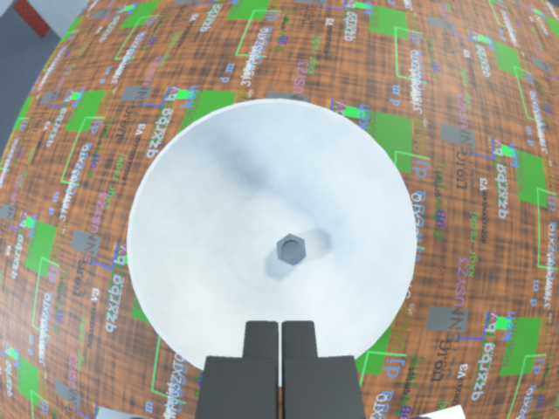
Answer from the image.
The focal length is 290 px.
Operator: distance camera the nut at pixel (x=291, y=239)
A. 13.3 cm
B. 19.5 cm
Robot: B. 19.5 cm
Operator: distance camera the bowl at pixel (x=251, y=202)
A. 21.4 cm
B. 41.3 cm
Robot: A. 21.4 cm
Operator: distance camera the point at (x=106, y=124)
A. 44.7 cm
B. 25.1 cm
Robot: B. 25.1 cm
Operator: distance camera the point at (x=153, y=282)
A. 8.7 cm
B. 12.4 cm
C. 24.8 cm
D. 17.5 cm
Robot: D. 17.5 cm
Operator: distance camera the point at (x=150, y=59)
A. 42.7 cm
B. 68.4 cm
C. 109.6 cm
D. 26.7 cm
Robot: D. 26.7 cm
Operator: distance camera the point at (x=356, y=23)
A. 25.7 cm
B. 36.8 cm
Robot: A. 25.7 cm
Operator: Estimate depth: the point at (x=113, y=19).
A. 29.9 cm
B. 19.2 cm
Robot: A. 29.9 cm
